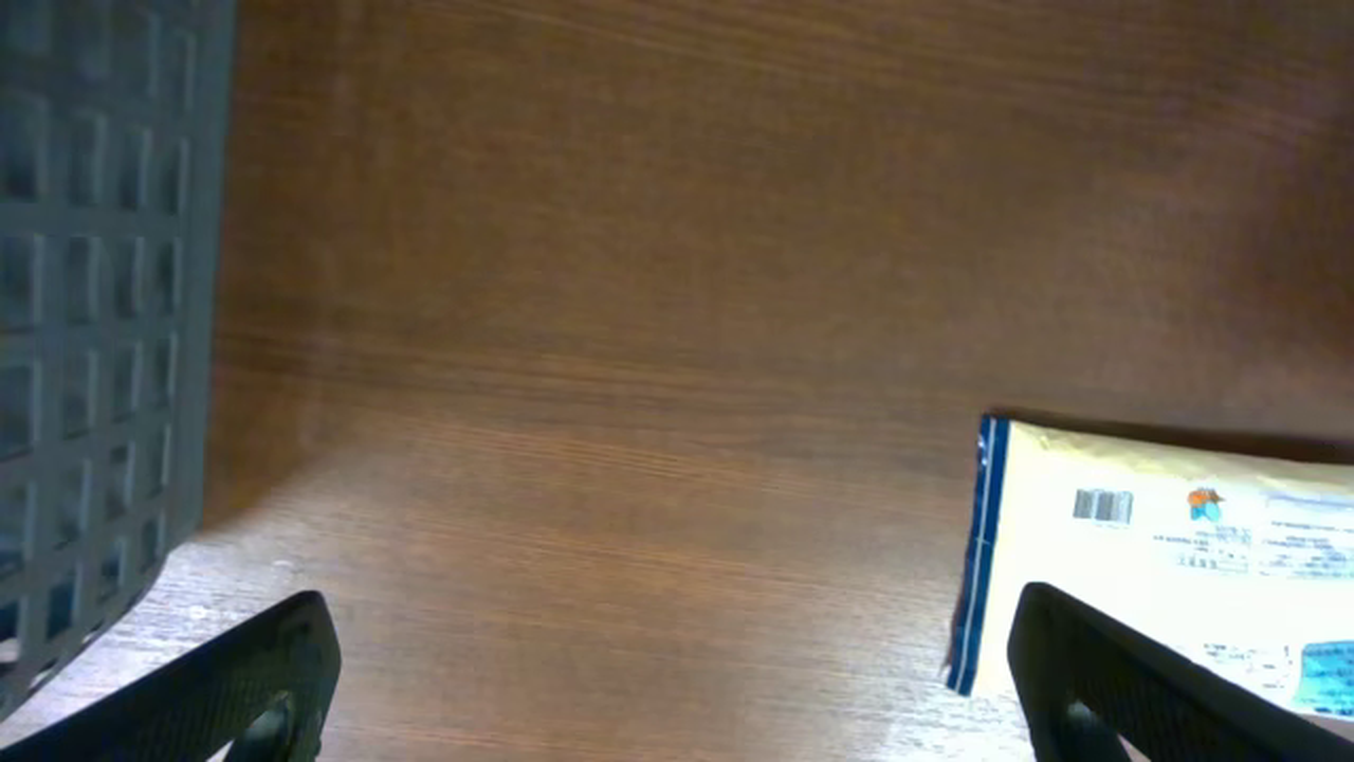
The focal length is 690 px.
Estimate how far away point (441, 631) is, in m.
0.336
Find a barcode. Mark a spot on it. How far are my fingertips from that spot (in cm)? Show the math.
Where the fingertips would meet: pixel (672, 625), depth ≈ 9.5 cm
Barcode: pixel (1103, 506), depth ≈ 31.1 cm
Forward = object depth - fingertip depth = 31.1 - 9.5 = 21.6 cm
Right of the fingertips ≈ 19.5 cm
Down from the fingertips ≈ 2.3 cm
Distance = √(forward² + right² + down²) = √(21.6² + 19.5² + 2.3²) = 29.2 cm
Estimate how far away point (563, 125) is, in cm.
30.1
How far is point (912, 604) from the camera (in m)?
0.340
